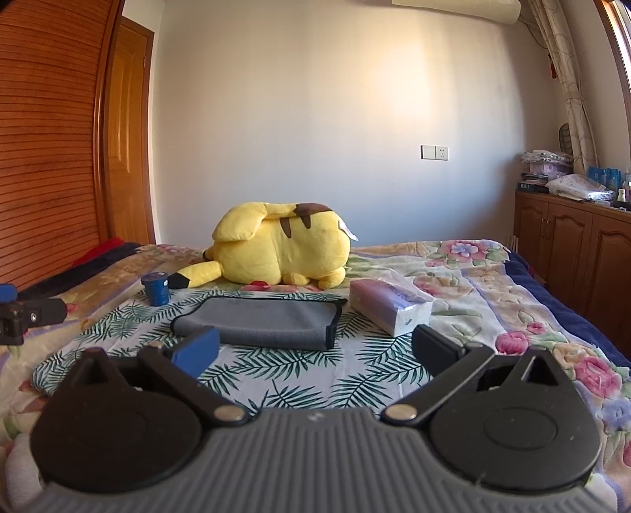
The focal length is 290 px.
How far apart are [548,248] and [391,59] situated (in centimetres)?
143.8

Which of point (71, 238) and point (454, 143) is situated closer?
point (71, 238)

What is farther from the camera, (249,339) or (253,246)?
(253,246)

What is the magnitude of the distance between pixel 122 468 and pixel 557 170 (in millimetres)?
1931

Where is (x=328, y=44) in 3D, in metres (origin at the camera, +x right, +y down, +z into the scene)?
(0.070, -1.346, 1.475)

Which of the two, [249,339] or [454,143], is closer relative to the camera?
[249,339]

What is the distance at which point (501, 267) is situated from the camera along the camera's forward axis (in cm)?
81.9

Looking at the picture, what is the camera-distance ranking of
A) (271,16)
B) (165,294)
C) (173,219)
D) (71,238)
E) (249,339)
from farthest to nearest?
(173,219) > (271,16) > (71,238) > (165,294) > (249,339)

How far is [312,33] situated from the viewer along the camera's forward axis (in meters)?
1.46

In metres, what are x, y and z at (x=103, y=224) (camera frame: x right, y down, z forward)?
(-0.819, -0.132, 0.894)

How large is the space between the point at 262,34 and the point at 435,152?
1373 mm

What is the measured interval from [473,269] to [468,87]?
4.471ft

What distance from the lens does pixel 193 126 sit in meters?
1.72

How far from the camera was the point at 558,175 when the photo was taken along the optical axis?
46.70 inches

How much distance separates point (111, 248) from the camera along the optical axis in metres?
0.91

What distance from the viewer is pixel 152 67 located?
5.191ft

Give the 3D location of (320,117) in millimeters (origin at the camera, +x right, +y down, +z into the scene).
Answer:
(19, -860, 1627)

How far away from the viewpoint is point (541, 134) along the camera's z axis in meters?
1.41

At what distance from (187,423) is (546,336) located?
64.0 centimetres

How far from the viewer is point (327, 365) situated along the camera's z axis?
1.357 ft

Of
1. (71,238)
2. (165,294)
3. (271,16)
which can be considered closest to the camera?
(165,294)

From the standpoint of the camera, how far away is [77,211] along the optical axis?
767 mm

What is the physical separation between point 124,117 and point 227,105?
2.386 feet
